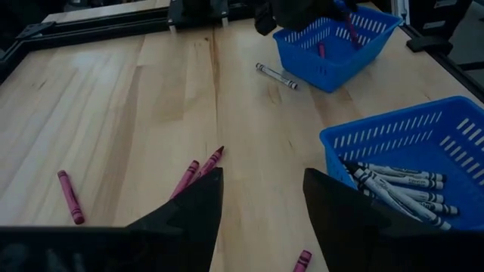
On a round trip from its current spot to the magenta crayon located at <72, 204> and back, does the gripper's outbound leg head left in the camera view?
yes
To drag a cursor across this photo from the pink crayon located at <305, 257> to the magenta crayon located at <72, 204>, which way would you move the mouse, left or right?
left
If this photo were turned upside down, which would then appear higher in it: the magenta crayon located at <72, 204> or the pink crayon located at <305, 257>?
the pink crayon
